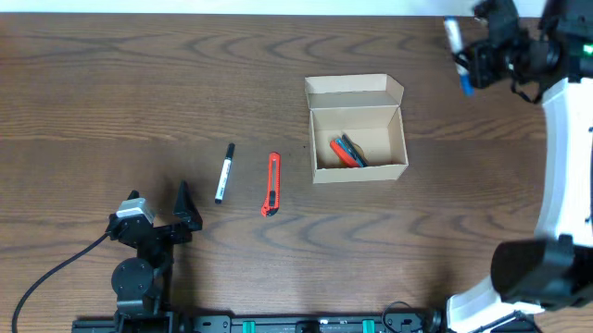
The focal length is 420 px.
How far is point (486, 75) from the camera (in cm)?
63.5
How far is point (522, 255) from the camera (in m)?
0.46
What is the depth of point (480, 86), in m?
0.64
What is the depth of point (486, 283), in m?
0.58
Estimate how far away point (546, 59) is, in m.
0.48
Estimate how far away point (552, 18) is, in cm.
53.3
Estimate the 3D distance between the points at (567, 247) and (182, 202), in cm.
53.4
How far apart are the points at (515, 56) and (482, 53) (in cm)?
4.8
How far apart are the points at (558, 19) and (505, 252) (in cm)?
28.9
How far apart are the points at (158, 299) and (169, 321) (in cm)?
3.7
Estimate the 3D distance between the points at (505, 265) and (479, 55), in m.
0.31
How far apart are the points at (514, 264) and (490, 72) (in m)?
0.30
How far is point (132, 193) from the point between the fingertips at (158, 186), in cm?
4.6
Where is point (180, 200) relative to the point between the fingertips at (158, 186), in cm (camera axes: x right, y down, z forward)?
5.1, 2.1, -4.9
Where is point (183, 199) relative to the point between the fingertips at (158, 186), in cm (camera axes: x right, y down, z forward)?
5.7, 1.9, -4.9
